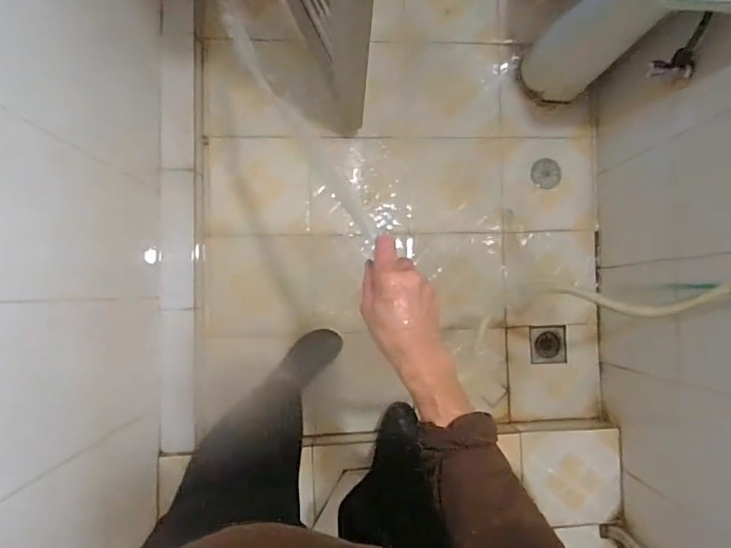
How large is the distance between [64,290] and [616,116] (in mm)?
1191

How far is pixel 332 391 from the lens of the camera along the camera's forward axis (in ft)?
3.916

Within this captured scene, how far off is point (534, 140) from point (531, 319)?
457 mm

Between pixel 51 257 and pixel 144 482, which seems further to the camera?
pixel 144 482

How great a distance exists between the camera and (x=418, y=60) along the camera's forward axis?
135.0cm

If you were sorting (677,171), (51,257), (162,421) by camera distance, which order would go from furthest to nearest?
(162,421) → (677,171) → (51,257)

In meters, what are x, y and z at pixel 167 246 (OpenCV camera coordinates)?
(-0.450, -0.064, 1.182)

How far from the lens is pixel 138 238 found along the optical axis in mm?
1120

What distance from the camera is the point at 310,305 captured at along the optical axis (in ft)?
4.044

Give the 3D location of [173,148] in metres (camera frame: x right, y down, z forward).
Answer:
(-0.440, -0.289, 1.188)

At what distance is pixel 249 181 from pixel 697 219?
3.241 feet

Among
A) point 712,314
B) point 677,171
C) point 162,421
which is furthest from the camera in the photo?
point 162,421

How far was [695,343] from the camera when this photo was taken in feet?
3.178

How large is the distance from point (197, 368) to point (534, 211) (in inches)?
35.96

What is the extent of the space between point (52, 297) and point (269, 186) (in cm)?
57.3

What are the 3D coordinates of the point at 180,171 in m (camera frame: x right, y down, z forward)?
(-0.427, -0.238, 1.198)

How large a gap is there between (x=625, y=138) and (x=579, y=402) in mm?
669

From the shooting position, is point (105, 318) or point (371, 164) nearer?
point (105, 318)

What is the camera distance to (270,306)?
1.238 meters

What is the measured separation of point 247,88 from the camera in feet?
4.019

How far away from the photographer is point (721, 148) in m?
0.904

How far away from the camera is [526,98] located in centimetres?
130.9
